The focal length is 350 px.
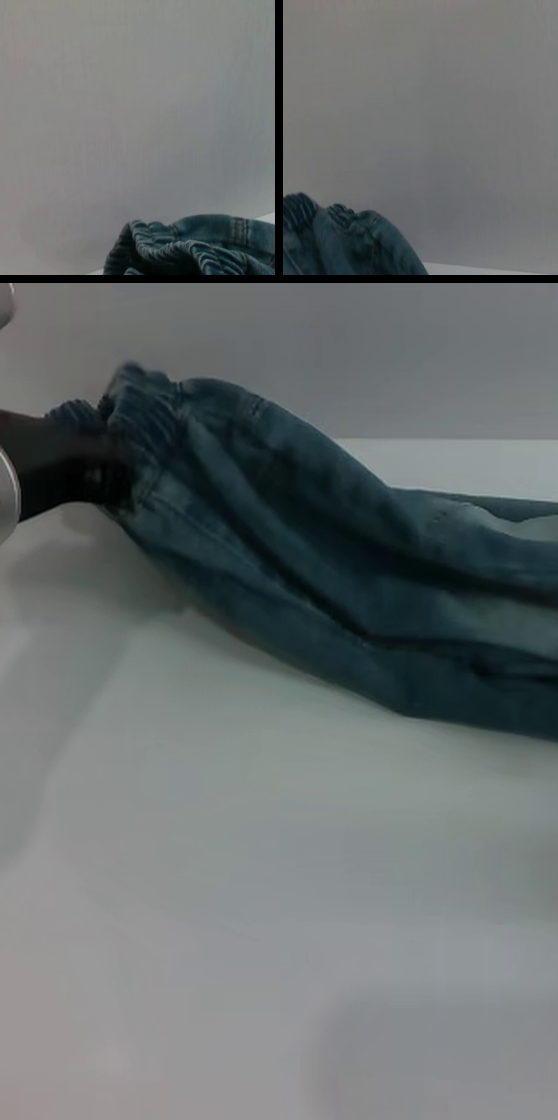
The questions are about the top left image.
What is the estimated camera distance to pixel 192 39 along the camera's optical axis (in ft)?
0.863

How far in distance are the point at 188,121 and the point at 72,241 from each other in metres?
0.186

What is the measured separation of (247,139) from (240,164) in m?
0.035

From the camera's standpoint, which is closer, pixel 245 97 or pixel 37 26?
pixel 37 26

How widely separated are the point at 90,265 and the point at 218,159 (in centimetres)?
19.6

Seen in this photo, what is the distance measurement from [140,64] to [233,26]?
0.076m

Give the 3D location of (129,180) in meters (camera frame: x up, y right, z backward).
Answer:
(-0.044, -0.008, -0.354)

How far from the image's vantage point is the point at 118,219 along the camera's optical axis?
1.265ft

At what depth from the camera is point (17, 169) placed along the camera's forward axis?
0.299 meters

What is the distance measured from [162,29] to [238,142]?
15.7 centimetres

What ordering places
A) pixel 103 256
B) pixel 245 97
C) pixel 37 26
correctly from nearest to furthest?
1. pixel 37 26
2. pixel 245 97
3. pixel 103 256

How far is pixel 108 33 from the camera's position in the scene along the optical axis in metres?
0.244

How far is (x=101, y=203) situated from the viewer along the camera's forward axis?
363mm

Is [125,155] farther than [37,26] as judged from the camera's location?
Yes

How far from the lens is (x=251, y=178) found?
0.400 m

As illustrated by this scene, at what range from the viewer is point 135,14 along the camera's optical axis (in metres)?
0.241

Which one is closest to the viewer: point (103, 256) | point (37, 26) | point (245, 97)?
point (37, 26)

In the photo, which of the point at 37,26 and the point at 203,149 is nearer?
the point at 37,26

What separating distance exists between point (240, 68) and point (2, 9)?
0.187 metres

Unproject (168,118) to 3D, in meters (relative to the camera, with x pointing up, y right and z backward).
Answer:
(0.017, 0.027, -0.309)

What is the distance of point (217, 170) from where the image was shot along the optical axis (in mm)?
375

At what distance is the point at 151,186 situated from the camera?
369 mm

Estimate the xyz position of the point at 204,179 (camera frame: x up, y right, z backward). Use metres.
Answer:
(-0.046, 0.073, -0.382)
